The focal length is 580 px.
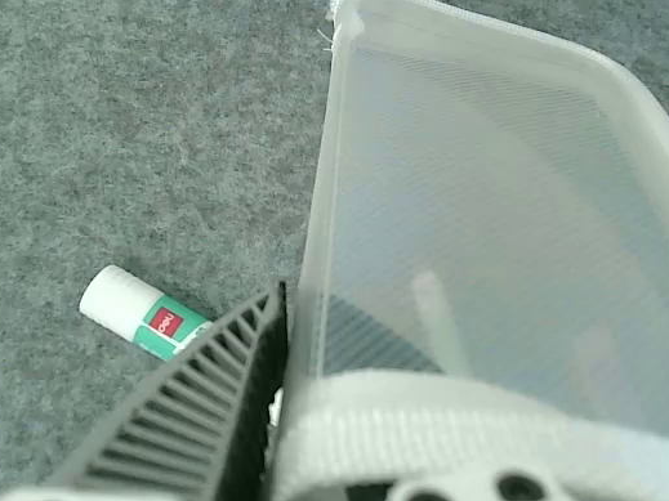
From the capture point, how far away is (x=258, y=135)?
231 mm

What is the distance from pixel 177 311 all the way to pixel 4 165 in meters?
0.09

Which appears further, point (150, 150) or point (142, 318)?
point (150, 150)

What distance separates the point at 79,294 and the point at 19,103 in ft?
0.26

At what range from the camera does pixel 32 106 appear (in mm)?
224

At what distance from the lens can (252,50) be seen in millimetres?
237

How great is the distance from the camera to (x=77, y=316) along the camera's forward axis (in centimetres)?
21.1

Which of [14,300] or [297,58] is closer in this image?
[14,300]

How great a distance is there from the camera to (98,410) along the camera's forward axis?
206 mm

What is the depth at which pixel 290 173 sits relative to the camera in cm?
22.9

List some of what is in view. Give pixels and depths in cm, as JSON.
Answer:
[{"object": "glue stick", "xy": [137, 308], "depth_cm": 19.8}]

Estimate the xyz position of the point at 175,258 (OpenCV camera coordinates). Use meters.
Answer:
(-0.059, 0.003, 0.219)

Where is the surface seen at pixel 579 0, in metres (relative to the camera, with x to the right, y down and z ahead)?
(0.110, -0.112, 0.257)

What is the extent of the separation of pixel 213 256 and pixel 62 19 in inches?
4.46

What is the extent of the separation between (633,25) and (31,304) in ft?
0.90

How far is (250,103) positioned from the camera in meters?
0.23

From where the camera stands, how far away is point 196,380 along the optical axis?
3.96 inches

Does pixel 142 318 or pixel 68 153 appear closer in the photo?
pixel 142 318
